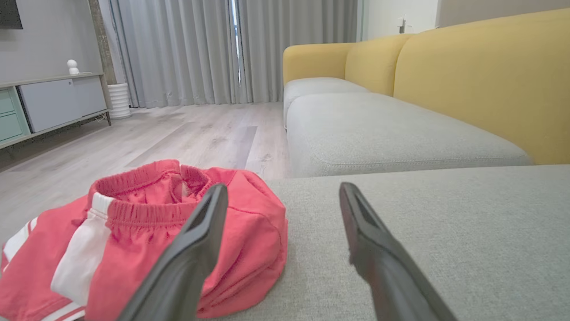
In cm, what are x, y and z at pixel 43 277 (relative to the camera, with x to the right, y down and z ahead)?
(-19.6, 9.5, 21.6)

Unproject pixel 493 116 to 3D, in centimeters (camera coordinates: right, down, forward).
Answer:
(64.3, -13.6, 86.3)

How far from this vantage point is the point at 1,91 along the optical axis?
63.32 inches

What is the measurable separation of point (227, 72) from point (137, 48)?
1.16 m

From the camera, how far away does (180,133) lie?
2.32 meters

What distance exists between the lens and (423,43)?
1333 millimetres

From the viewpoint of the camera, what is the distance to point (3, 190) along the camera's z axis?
1.38 m

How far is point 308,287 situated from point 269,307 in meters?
0.04

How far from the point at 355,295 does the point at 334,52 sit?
9.148 ft

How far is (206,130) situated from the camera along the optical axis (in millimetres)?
2372

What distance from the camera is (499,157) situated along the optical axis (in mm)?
656

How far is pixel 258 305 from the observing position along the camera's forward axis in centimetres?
22.5

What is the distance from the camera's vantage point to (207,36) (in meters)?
3.51

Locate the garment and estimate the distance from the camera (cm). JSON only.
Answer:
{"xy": [156, 243], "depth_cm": 20.4}

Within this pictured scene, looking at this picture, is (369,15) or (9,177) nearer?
(9,177)

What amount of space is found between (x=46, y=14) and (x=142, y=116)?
119.1cm

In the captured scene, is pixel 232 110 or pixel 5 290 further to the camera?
pixel 232 110

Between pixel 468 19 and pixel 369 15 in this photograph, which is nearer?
pixel 468 19
